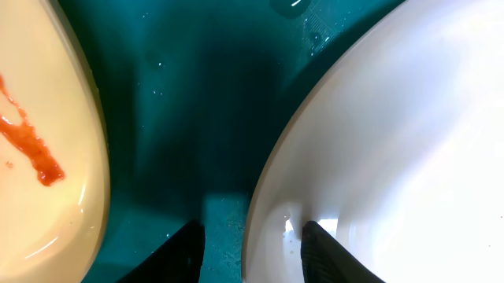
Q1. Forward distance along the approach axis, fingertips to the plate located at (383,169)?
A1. 0.5 in

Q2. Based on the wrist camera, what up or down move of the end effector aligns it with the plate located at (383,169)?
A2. up: 0.8 in

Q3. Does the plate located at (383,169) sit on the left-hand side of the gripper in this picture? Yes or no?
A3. no

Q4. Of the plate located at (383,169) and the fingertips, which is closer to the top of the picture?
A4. the plate located at (383,169)

